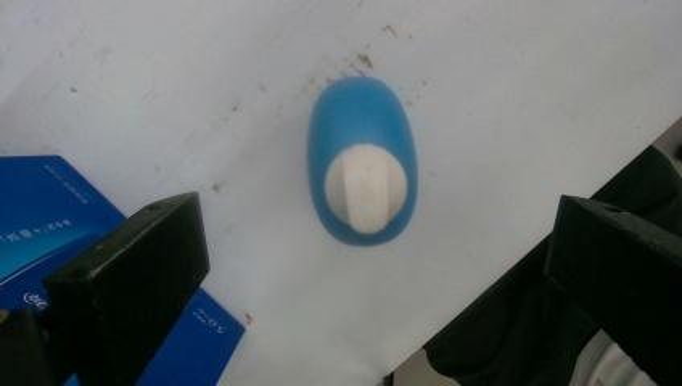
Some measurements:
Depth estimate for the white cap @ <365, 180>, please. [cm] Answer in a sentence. Relative to the camera, the white cap @ <365, 180> sits at a depth of 13.1 centimetres.
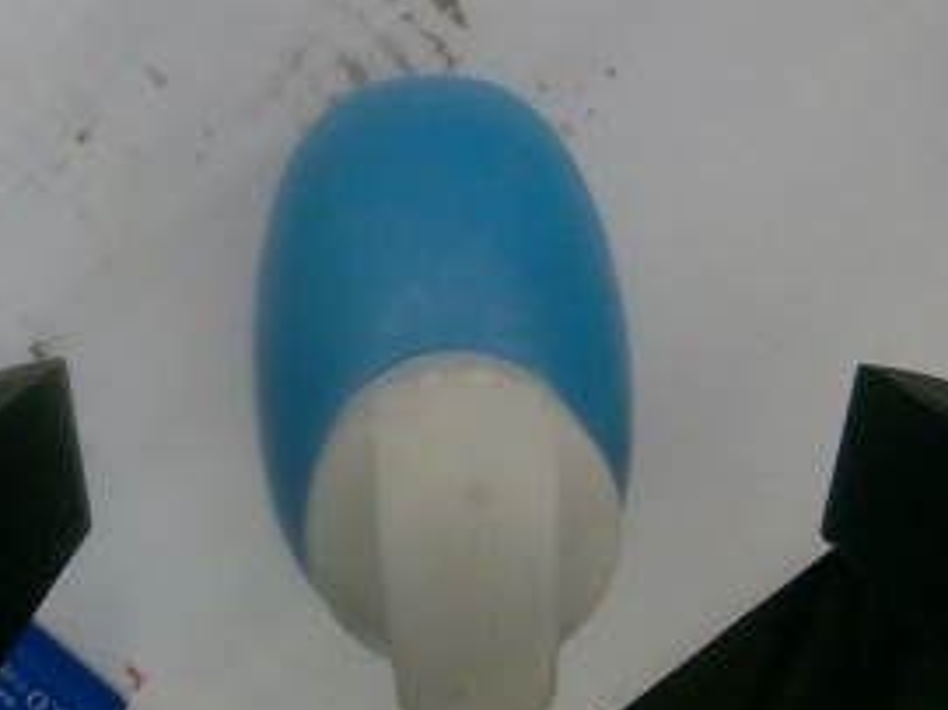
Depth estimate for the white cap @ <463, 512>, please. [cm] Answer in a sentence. Relative to the camera, the white cap @ <463, 512> sits at a depth of 7.1 centimetres.
